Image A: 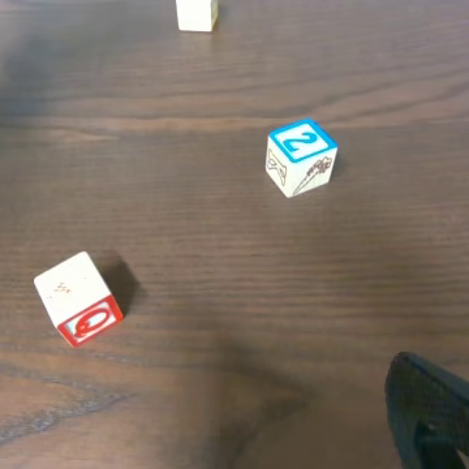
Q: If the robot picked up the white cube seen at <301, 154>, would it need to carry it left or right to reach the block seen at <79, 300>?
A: Left.
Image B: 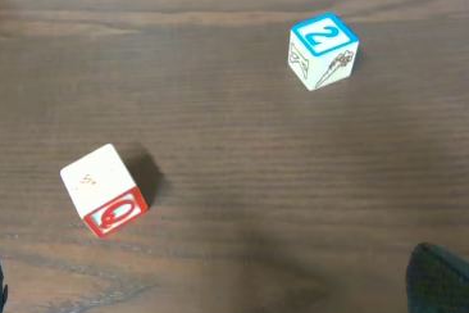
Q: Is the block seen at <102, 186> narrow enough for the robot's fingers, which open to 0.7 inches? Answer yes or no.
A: No.
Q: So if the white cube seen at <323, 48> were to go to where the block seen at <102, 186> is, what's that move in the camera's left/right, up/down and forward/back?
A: Left 4.7 inches, down 2.9 inches and back 1.2 inches.
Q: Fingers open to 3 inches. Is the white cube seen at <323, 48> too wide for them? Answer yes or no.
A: No.
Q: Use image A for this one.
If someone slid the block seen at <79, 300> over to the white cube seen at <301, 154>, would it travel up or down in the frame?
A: Up.
